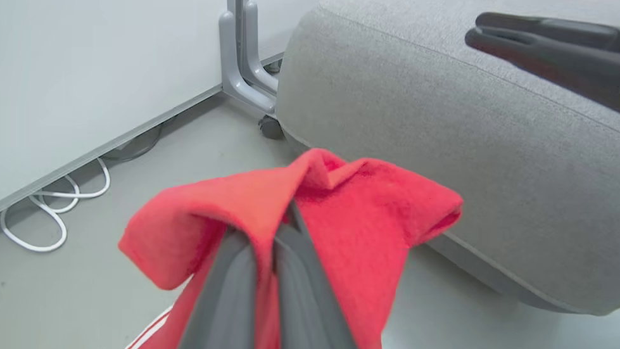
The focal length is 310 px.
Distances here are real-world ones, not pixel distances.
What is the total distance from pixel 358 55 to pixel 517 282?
36.1cm

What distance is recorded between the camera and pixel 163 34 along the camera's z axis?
528 mm

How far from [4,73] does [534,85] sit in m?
0.64

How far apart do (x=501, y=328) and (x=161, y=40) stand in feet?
2.44

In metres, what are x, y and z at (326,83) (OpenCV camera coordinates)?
(0.024, -0.134, 0.463)

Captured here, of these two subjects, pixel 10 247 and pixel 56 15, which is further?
pixel 10 247

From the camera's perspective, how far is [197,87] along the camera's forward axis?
66.8 cm

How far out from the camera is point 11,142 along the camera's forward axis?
403 mm

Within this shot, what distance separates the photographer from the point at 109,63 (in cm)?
46.9

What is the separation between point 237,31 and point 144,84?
0.855ft

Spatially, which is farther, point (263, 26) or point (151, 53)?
point (263, 26)

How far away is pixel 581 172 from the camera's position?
0.33 metres

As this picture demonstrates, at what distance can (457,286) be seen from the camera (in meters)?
0.55

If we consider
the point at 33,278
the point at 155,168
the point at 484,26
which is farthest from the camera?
the point at 155,168

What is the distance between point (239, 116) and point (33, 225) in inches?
19.13

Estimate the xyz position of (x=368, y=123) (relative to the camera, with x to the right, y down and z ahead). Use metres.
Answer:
(0.082, -0.073, 0.449)

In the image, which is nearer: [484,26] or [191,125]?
[484,26]

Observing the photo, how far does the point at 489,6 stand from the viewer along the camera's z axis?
415mm

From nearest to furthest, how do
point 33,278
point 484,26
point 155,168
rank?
point 484,26 → point 33,278 → point 155,168

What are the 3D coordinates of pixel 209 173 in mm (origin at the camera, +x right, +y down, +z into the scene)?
(-211, -2, 639)

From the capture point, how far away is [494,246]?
1.393ft

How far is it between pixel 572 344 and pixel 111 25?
0.87m

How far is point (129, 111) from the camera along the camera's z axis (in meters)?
0.55
